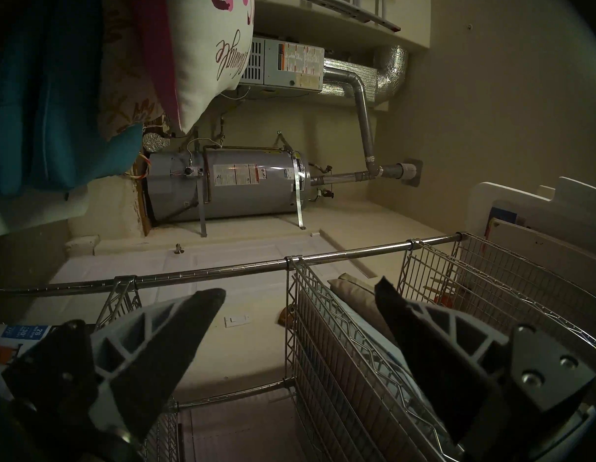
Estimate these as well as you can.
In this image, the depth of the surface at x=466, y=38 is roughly 162.4 centimetres.
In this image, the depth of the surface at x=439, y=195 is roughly 218.4 centimetres.
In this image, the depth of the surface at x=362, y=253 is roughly 61.7 centimetres.
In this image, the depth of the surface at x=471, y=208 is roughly 79.5 centimetres.
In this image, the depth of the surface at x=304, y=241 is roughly 195.3 centimetres.
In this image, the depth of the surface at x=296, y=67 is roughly 173.7 centimetres.
